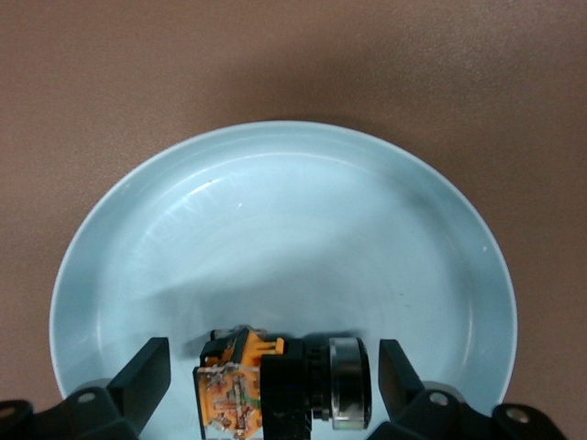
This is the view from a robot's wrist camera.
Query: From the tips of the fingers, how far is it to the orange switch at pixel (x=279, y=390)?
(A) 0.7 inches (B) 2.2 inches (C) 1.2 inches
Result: C
